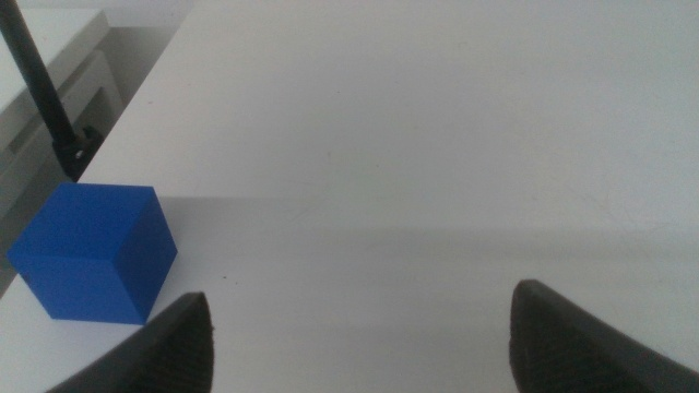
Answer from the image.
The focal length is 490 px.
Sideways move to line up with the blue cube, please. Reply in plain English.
114 mm to the left, approximately.
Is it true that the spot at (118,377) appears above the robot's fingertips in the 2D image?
No.
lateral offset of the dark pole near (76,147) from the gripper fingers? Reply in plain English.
My estimate is 234 mm to the left.
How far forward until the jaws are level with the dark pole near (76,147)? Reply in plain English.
310 mm or so.
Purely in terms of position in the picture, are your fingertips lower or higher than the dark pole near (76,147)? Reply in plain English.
The fingertips are lower in the picture.
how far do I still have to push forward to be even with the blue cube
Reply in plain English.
Approx. 91 mm.
